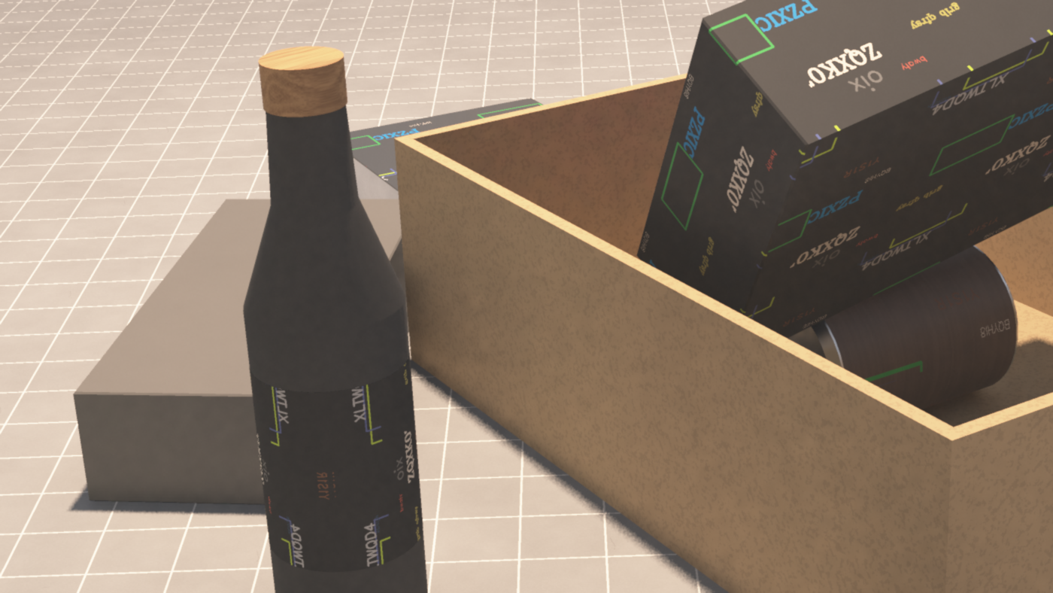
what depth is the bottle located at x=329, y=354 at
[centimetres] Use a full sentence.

The bottle located at x=329, y=354 lies at roughly 68.6 cm from the camera.

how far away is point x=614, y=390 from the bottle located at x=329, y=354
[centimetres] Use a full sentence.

The bottle located at x=329, y=354 and point x=614, y=390 are 16.7 cm apart.

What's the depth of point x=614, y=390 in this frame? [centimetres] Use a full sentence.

Measured from the camera, point x=614, y=390 is 81.1 cm away.

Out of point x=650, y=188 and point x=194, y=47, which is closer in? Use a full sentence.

Looking at point x=650, y=188 and point x=194, y=47, the camera sits closer to point x=650, y=188.

